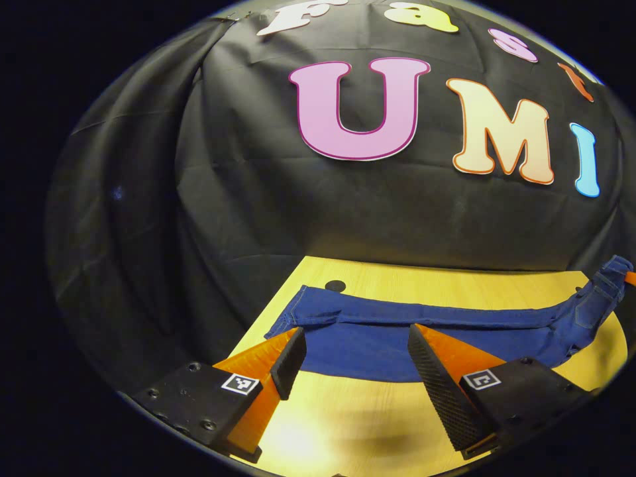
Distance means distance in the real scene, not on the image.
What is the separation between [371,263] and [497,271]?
41.4 centimetres

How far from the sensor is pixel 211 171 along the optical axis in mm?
590

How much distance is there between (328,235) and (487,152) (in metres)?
0.49

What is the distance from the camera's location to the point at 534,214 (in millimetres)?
339

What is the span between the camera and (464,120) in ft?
1.03

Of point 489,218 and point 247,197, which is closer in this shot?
point 489,218

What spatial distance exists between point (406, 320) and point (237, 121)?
0.70m

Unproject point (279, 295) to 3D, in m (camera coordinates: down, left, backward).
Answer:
(0.168, 0.104, -0.533)

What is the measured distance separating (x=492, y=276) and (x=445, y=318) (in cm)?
27.1

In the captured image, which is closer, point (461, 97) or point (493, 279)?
point (461, 97)

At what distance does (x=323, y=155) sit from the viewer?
1.544 feet

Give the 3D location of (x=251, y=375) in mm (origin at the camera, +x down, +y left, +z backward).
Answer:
(77, 38, -82)

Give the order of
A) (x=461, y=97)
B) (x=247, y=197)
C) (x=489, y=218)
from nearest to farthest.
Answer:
(x=461, y=97)
(x=489, y=218)
(x=247, y=197)

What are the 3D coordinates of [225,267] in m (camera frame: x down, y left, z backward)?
(0.117, 0.346, -0.728)

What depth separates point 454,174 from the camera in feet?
1.26

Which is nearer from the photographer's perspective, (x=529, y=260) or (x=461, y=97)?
(x=461, y=97)

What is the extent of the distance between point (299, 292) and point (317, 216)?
0.23 metres

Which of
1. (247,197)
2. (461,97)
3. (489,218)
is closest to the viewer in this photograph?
(461,97)

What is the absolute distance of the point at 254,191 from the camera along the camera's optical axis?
1.929 feet

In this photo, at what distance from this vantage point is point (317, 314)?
1.343ft

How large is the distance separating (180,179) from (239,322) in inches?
25.95

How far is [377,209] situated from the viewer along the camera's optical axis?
0.50 m

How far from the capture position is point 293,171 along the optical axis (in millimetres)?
522
